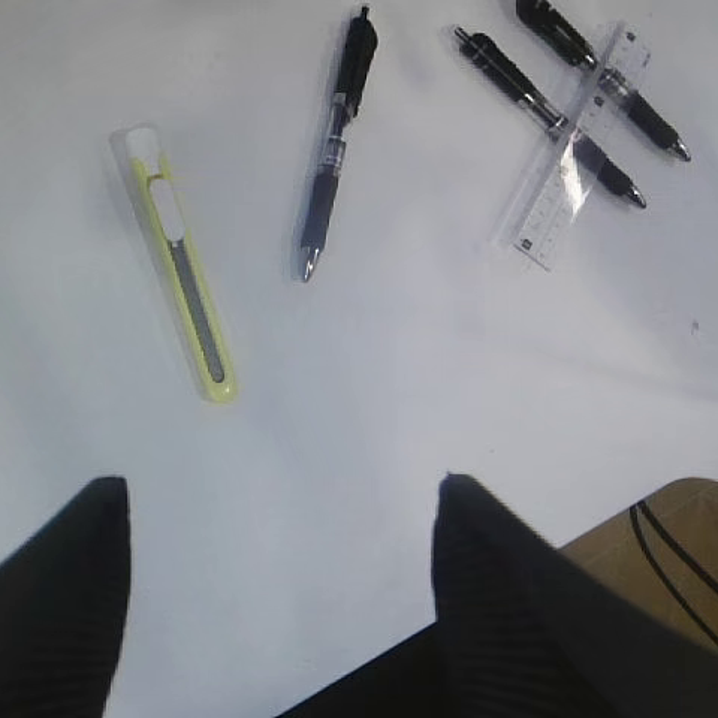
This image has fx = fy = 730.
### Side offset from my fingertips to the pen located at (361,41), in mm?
right by 41 mm

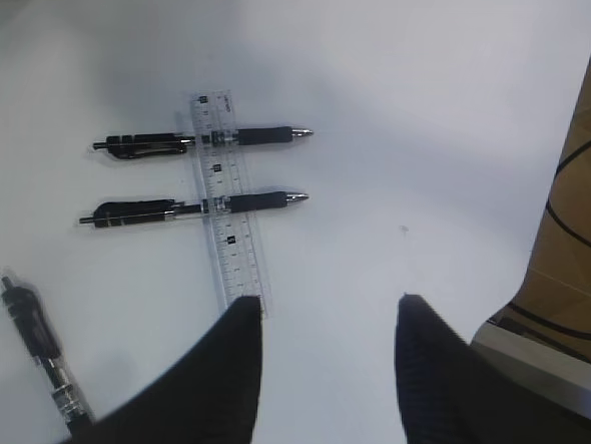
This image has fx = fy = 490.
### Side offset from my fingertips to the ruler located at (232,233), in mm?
left by 63 mm

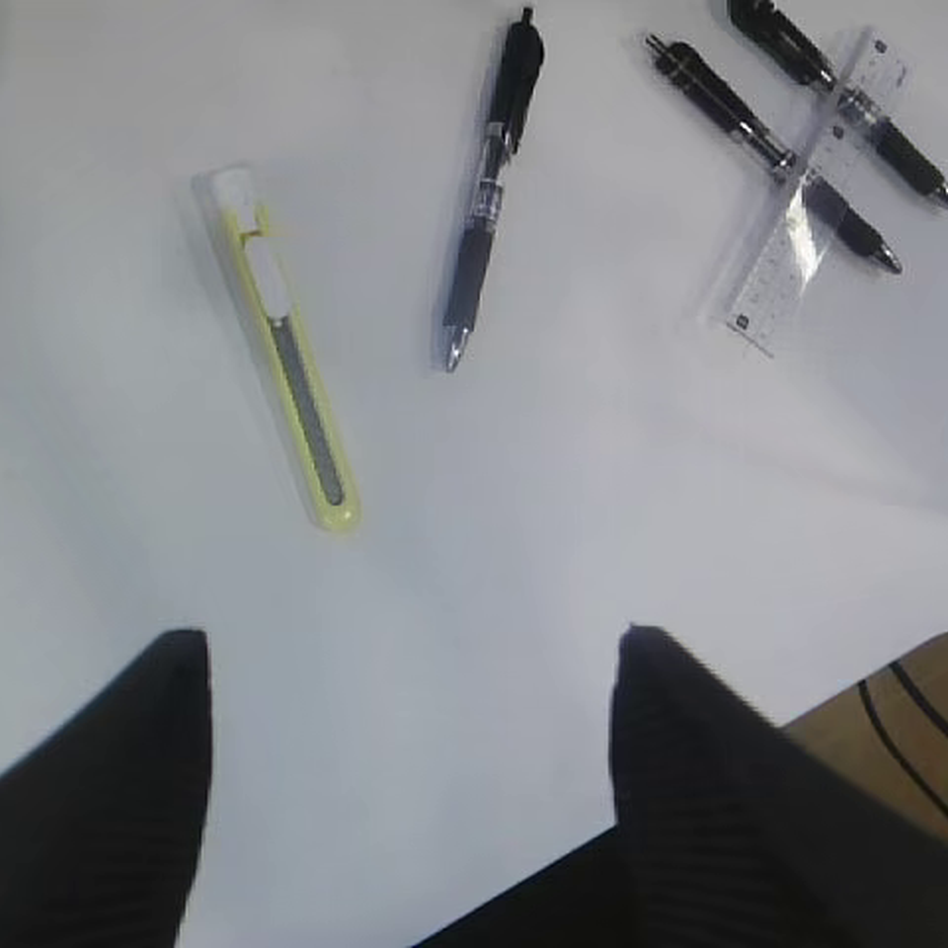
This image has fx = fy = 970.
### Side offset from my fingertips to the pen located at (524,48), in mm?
right by 44 mm

